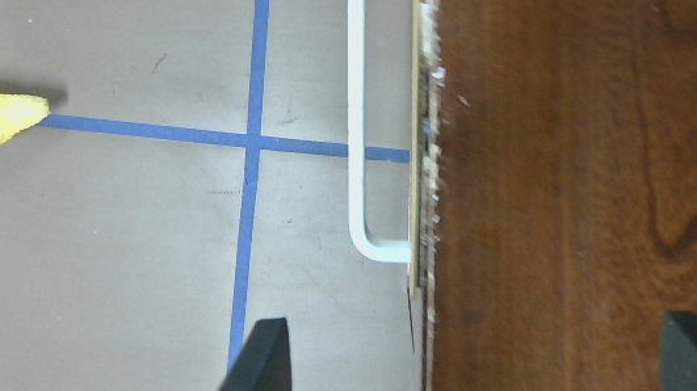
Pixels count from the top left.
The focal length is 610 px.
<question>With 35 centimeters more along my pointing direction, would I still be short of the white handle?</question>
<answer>No</answer>
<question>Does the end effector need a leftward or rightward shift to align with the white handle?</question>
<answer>From what I can see, left.</answer>
